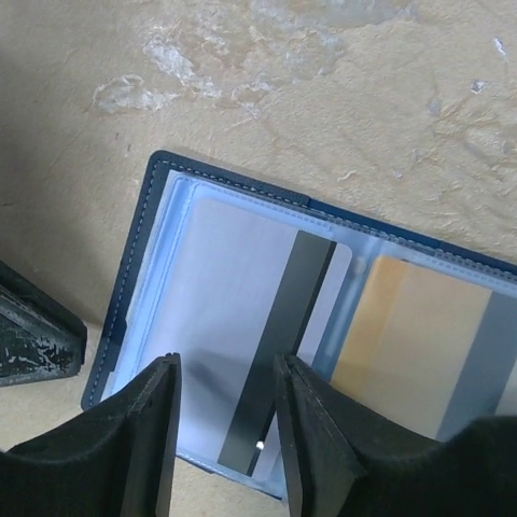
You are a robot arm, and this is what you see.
Is the card holder @ (446, 334) less than 10 centimeters from the gripper's fingertips? Write 1 for yes and 0 for no.
1
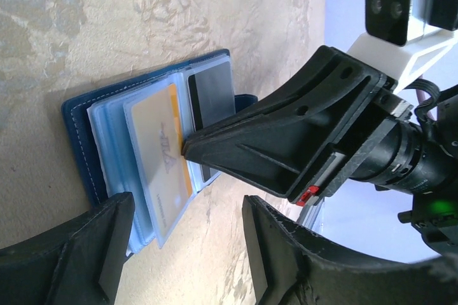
Is the grey credit card @ (210, 82) less than 20 centimeters from the gripper's fingertips? Write 1 for yes and 0 for no.
1
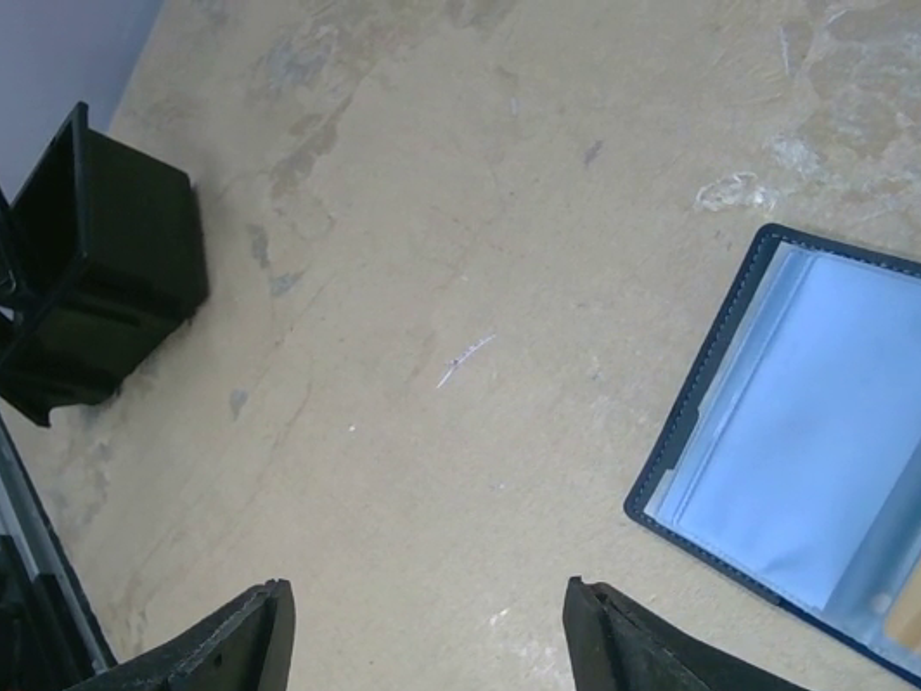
Is the card holder @ (904, 466) less than 8 centimeters from the gripper's fingertips? Write 1 for yes and 0 for no.
0
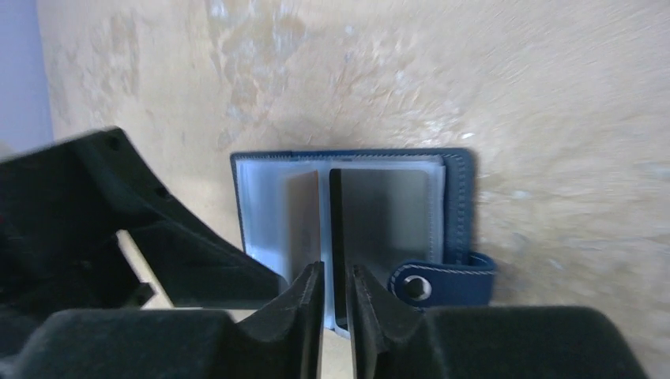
Is the card holder @ (343, 207) less than 2 centimeters from the gripper's fingertips? Write 1 for yes and 0 for no.
0
